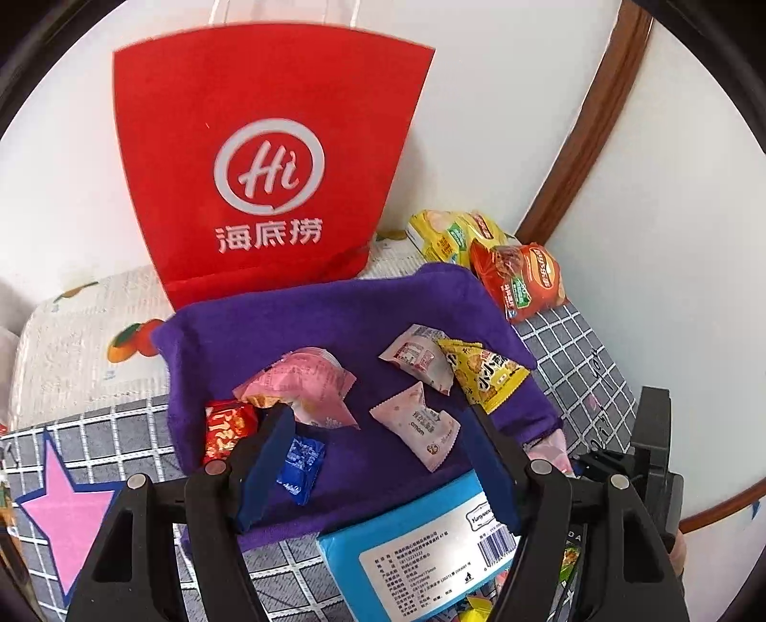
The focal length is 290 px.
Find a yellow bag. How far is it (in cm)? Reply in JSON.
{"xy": [449, 230], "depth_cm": 37.4}
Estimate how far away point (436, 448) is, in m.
0.237
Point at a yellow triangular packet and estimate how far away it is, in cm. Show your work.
Position in the image: (483, 372)
Endpoints: (463, 392), (487, 349)
Apparent span = √((487 - 463)² + (392 - 349)²) = 49 px
True span ≈ 4.8 cm
Distance from the camera = focal length · true span / apparent span = 290 · 4.8 / 49 = 28.4 cm
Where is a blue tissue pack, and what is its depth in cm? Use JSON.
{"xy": [421, 554], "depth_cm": 14.4}
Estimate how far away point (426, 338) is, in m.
0.291
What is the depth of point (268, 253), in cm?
25.1
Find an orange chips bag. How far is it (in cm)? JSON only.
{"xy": [521, 282], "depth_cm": 35.6}
